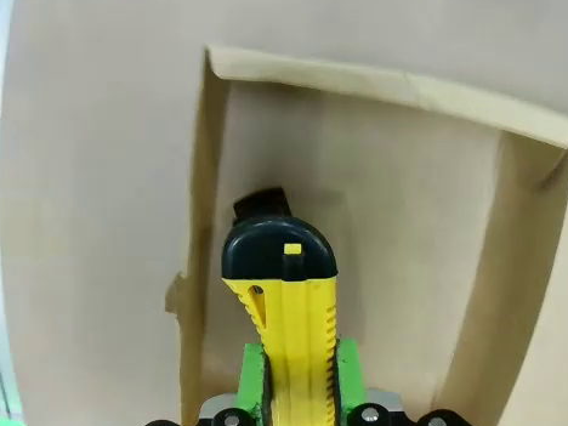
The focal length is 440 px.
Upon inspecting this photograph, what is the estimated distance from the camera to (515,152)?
0.823ft

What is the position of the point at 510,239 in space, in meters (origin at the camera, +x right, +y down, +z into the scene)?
(0.139, 0.014, 0.245)

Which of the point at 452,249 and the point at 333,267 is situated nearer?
the point at 333,267

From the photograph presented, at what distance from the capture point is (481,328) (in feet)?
0.86

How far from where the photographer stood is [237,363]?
0.979 feet

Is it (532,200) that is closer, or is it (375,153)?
(532,200)

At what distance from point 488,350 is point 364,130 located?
6.27 inches

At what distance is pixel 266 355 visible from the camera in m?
0.13

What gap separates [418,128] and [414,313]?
0.13 meters

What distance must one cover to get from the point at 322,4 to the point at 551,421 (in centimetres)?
30.1

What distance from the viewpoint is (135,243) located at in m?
0.28

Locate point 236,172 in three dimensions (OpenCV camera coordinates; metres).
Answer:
(-0.030, -0.025, 0.276)

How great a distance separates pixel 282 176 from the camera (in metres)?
0.28

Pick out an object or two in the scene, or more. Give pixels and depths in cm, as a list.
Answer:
- box floor (403, 262): 28.4 cm
- yellow-and-black utility knife (289, 345): 13.0 cm

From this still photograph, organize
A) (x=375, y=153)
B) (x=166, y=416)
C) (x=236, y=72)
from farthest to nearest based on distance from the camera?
1. (x=166, y=416)
2. (x=375, y=153)
3. (x=236, y=72)

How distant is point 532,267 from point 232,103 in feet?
0.66

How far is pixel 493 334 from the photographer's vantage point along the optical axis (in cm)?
24.4

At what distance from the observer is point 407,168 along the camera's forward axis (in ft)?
0.90
